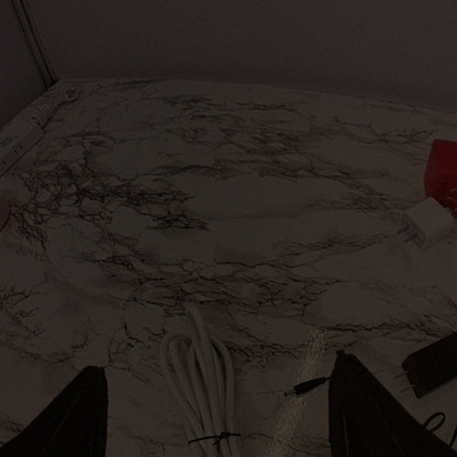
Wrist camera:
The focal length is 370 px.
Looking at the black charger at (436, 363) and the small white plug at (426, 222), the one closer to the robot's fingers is the black charger.
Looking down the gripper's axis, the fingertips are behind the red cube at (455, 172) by 23.3 centimetres.
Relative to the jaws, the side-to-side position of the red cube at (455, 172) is 25.1 centimetres to the right.
